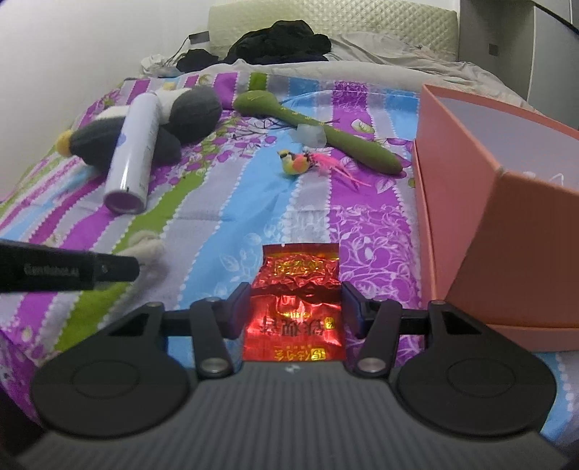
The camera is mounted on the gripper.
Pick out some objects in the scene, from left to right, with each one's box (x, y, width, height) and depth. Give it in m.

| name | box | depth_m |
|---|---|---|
| gray plush toy | [55, 85, 167, 88] | 0.415 |
| white spray can | [104, 93, 57, 121] | 0.278 |
| black clothing | [177, 20, 154, 53] | 0.881 |
| green plush stick | [233, 90, 169, 85] | 0.345 |
| colorful toy bird | [278, 150, 91, 36] | 0.322 |

